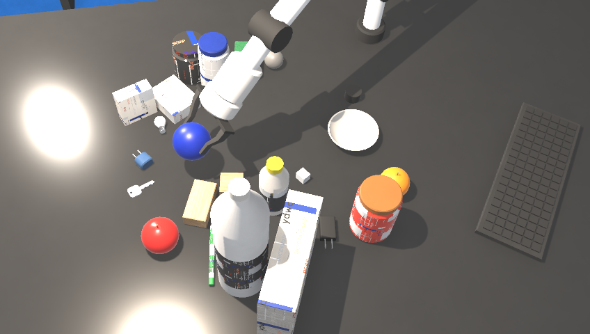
**Compute the depth of the point at column 190, row 80 in camera coordinates.
Options: 1.8 ft | 2.8 ft | 4.3 ft**
4.3 ft

**the camera and the bottle seen at column 241, row 238 less than 7 ft apart?
Options: Yes | No**
Yes

**Tell me which of the keyboard seen at column 529, row 181 and the box seen at column 289, row 264 sits nearer to the lens.
Options: the box | the keyboard**
the box

**The point at column 571, row 89 or the key seen at column 138, row 189, which one's closer?
Options: the key seen at column 138, row 189 | the point at column 571, row 89**
the key seen at column 138, row 189

**distance camera the point at column 261, row 149
Options: 32.9 ft | 16.4 ft | 4.1 ft | 8.1 ft**
4.1 ft

**Give the depth of the point at column 522, row 241 relative to the camera.
Options: 3.7 ft | 6.2 ft**
3.7 ft

